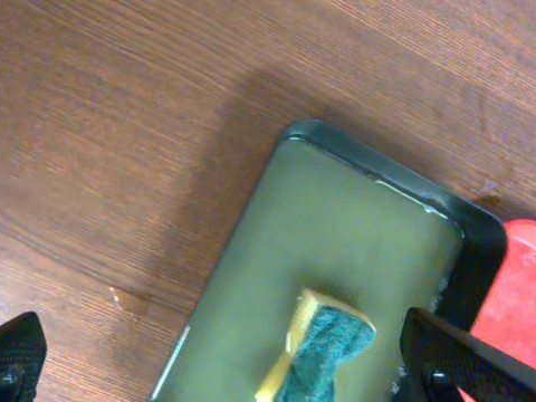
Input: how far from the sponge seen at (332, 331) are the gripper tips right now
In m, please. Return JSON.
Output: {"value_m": 0.190}
